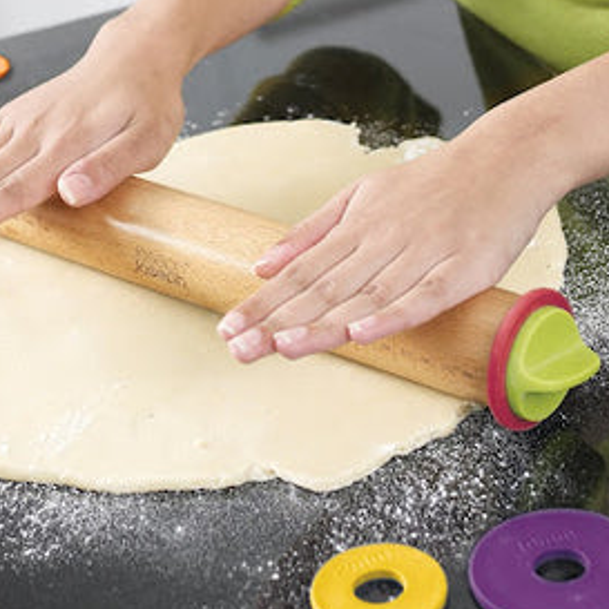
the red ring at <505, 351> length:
0.06 meters
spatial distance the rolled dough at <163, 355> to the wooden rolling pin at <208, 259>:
0.05 meters
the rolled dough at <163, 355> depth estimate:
0.98 meters
